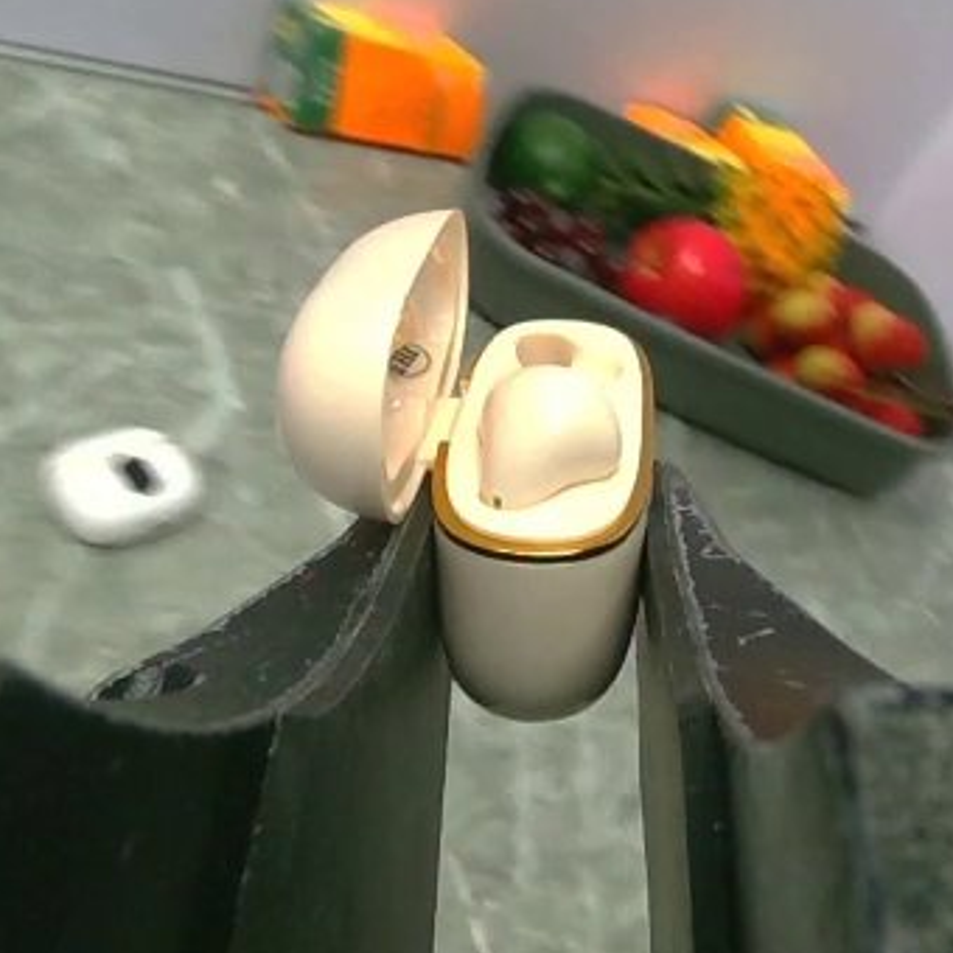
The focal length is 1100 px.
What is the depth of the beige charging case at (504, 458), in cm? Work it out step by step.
Actual span: about 5.1 cm
Edges: (347, 251), (632, 626)
Span in the image = sqrt((632 - 347)^2 + (626 - 251)^2) = 471 px
Depth = focal length * actual span / span in the image = 1100 * 5.1 / 471 = 11.9 cm
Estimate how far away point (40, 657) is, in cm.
37.4
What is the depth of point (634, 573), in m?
0.117
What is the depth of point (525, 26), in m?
0.806
